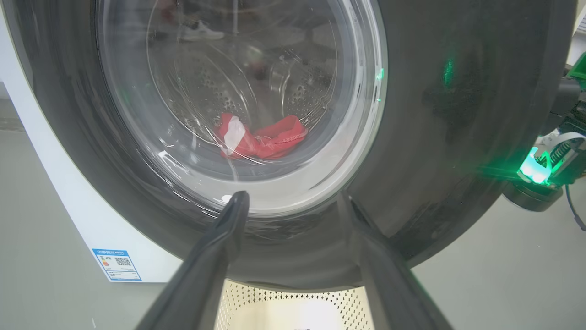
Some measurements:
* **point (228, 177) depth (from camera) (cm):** 36.8
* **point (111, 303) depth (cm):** 47.7
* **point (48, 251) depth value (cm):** 55.6
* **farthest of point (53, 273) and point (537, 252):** point (537, 252)
